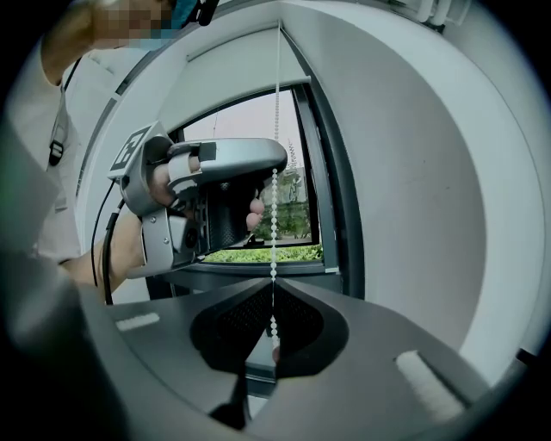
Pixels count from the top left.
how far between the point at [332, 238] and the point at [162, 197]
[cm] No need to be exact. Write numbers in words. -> thirty-one centimetres
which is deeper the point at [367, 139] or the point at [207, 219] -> the point at [367, 139]
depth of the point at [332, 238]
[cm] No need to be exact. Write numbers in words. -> twenty-nine centimetres
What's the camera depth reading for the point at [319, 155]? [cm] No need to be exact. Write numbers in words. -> thirty-one centimetres
